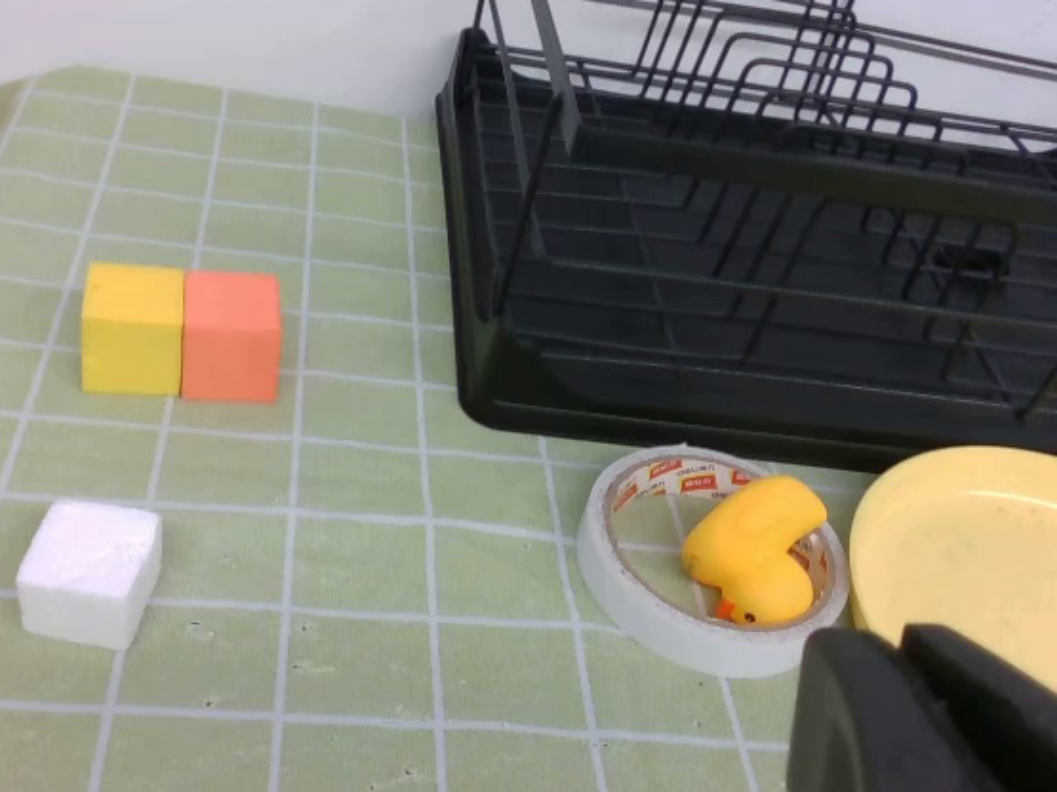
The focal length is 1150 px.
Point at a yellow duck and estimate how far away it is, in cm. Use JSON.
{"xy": [737, 553], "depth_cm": 40.5}
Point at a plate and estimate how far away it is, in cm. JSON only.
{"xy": [953, 537], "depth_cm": 47.0}
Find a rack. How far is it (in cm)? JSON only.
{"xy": [724, 238], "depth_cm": 60.5}
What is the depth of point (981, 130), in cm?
76.2
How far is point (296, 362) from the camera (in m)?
0.494
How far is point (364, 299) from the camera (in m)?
0.537
